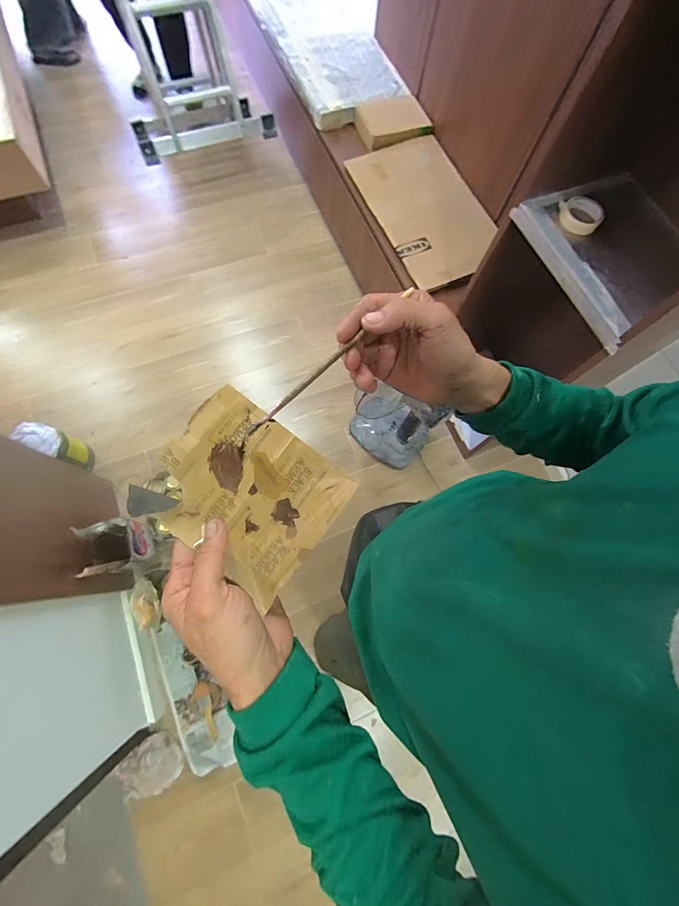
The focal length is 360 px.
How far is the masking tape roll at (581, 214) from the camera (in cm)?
84.9
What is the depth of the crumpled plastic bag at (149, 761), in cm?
113.0
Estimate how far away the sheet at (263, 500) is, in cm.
27.6
